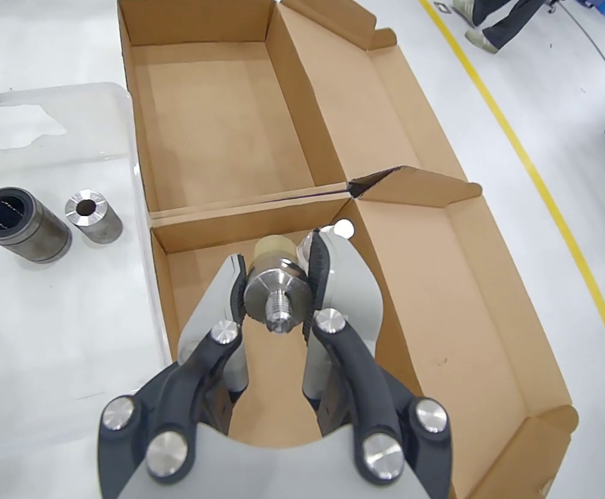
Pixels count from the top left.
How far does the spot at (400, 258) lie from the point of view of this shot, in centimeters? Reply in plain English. Roughly 33 centimetres from the viewpoint.
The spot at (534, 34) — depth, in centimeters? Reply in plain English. 225 centimetres from the camera.
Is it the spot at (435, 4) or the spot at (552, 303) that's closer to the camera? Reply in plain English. Going with the spot at (552, 303).
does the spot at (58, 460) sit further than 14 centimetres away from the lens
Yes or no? yes
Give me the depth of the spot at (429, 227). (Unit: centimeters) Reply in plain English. It's about 40 centimetres away.
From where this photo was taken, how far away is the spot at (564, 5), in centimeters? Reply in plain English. Roughly 285 centimetres from the viewpoint.
